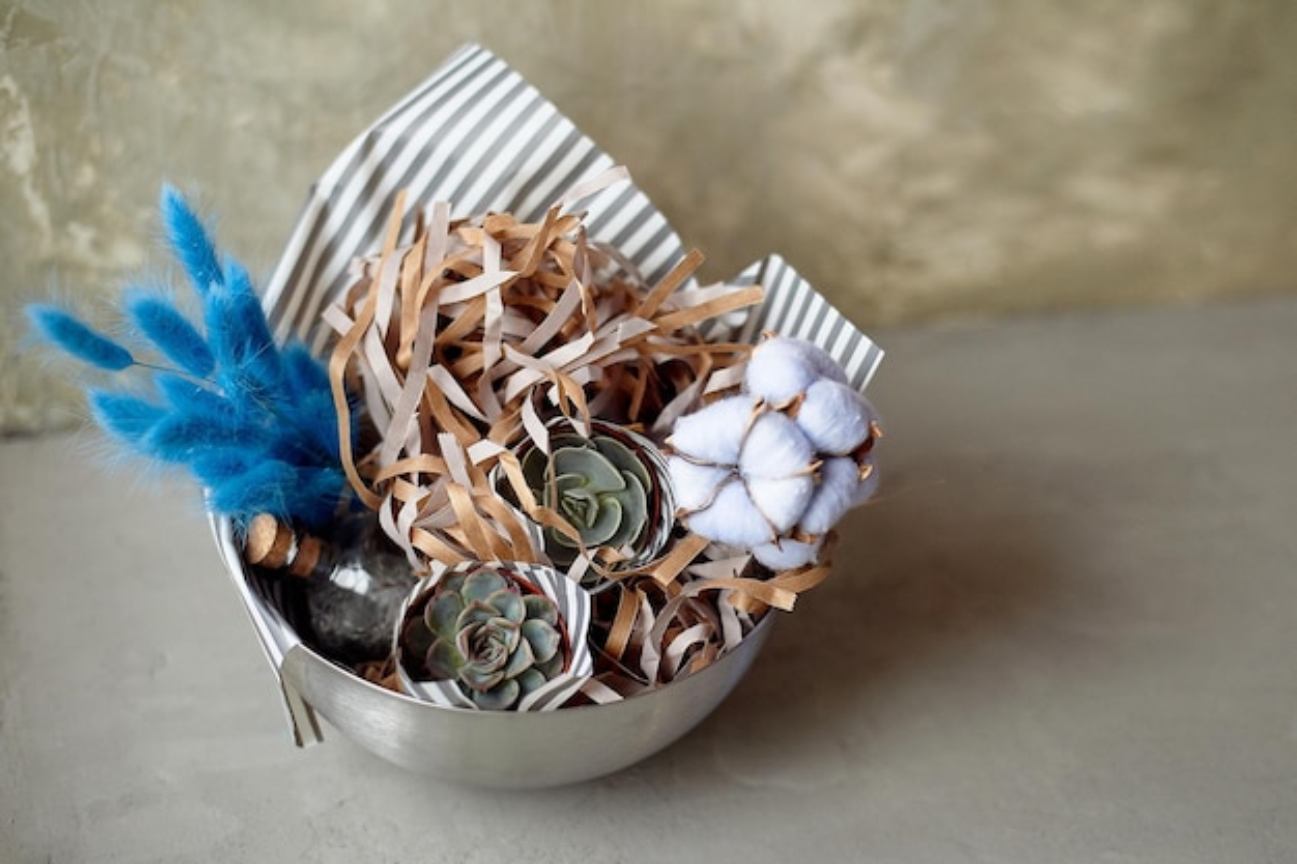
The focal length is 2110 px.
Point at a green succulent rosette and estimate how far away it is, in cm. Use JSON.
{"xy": [494, 637], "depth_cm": 75.6}
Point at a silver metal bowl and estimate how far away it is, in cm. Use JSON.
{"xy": [465, 728], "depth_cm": 74.1}
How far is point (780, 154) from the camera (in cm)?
104.6
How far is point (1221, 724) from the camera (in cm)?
87.9
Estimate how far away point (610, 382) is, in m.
0.823
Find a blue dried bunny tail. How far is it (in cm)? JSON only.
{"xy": [272, 490], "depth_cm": 77.1}
